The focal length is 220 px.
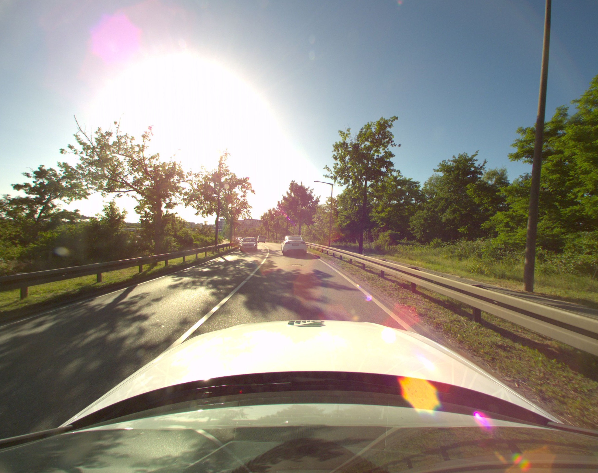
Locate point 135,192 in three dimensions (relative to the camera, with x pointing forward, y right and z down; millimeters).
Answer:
(12080, -9060, -2244)

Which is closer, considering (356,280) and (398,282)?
(398,282)

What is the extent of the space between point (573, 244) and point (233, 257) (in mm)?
18655

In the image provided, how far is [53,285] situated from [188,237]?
61.0 ft

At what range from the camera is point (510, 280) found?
26.0 feet

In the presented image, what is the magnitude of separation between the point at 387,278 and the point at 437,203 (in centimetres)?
2060

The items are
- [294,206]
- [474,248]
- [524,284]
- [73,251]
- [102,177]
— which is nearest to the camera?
[524,284]

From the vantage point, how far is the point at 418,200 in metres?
37.7

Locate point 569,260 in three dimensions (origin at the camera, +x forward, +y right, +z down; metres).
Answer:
(8.83, 10.49, 0.99)

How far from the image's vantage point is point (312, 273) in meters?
9.11

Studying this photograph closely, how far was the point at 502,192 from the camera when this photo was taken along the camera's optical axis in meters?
14.2

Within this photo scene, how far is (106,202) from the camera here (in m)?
12.6

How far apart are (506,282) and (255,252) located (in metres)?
18.1

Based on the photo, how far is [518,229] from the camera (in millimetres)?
14505

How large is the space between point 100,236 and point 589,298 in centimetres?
1922

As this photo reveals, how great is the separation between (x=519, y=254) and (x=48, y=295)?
1979 cm

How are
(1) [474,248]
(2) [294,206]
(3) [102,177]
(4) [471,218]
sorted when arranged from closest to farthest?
(3) [102,177], (1) [474,248], (4) [471,218], (2) [294,206]

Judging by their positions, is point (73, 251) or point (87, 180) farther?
point (73, 251)

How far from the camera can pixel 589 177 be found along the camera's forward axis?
33.5ft

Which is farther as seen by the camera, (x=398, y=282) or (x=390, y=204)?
(x=390, y=204)

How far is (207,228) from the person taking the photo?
163 ft

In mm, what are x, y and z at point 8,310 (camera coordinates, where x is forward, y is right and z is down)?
(4441, -5857, 1473)

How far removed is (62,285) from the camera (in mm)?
6619
